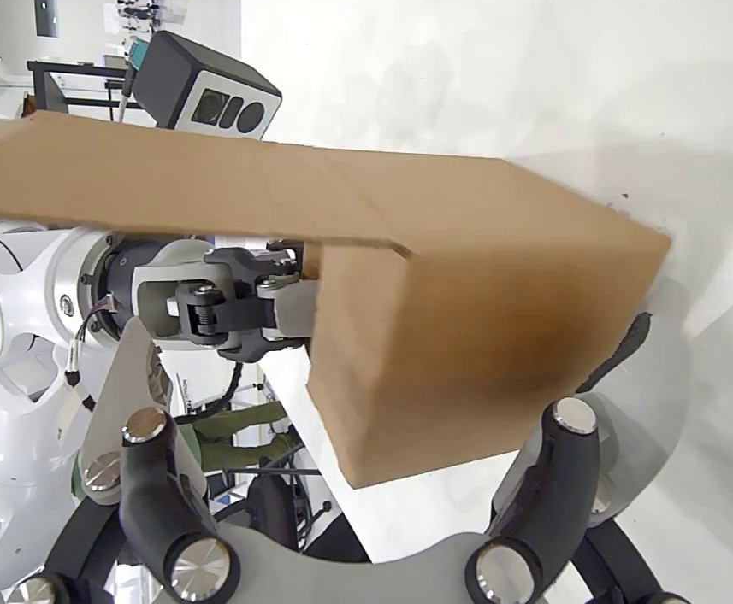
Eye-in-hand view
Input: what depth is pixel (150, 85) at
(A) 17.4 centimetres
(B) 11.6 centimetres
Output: (A) 17.4 centimetres
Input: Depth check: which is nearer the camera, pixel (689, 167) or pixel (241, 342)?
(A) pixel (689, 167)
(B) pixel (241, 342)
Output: (A) pixel (689, 167)
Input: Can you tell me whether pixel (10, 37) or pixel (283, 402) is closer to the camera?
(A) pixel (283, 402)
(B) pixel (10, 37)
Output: (A) pixel (283, 402)
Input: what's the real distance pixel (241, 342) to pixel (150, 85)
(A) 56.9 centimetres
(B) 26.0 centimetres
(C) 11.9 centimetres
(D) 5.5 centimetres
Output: (C) 11.9 centimetres
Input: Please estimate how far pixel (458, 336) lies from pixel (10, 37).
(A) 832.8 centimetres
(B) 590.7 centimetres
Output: (B) 590.7 centimetres
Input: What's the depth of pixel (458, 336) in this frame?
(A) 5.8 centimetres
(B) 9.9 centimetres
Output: (B) 9.9 centimetres
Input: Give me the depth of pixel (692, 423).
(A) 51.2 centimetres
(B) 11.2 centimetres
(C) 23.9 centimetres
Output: (B) 11.2 centimetres
